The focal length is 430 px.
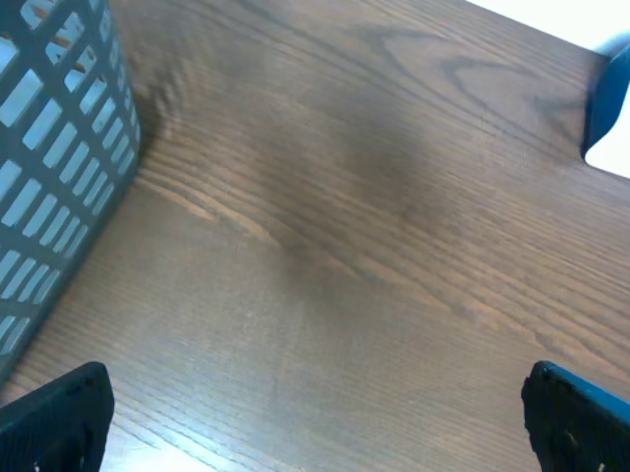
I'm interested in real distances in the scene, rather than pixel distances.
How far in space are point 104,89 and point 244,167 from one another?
15.8 centimetres

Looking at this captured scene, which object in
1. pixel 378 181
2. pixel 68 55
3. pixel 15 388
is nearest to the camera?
pixel 68 55

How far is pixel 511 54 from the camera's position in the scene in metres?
0.47

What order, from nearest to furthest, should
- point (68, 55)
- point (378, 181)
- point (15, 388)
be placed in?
1. point (68, 55)
2. point (15, 388)
3. point (378, 181)

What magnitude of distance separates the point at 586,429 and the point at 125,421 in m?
0.34

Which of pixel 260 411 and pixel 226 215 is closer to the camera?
pixel 260 411

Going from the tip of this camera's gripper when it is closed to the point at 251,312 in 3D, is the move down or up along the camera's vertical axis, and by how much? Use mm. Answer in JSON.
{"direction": "down", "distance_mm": 31}

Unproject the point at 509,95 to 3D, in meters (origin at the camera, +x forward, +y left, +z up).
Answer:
(0.455, -0.209, 0.151)

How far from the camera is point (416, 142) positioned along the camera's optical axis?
1.394 ft

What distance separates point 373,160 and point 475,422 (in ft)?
0.82

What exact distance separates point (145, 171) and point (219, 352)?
0.575 ft

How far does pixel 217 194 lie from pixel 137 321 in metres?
0.13

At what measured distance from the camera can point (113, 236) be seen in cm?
36.4

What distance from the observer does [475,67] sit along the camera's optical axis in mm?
460

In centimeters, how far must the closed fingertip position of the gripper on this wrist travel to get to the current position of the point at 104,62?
22.7

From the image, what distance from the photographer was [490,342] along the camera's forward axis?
37.5 centimetres

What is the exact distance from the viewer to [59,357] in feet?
1.09

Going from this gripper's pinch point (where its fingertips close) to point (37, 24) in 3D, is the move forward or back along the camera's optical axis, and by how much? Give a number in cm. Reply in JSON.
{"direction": "forward", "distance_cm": 8.1}

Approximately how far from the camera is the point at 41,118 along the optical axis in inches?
8.03

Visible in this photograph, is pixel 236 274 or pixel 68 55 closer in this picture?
pixel 68 55

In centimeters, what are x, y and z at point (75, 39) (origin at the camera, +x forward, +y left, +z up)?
(20.5, 11.6, 9.5)

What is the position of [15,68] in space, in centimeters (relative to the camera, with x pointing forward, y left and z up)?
(17.5, 12.5, 7.0)

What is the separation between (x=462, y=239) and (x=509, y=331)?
9.2cm

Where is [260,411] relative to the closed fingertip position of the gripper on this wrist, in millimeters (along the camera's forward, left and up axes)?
(244, 42, -106)

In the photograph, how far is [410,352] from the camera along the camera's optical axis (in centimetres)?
36.5

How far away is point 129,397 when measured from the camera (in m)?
0.33

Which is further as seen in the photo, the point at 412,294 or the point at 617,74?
the point at 617,74
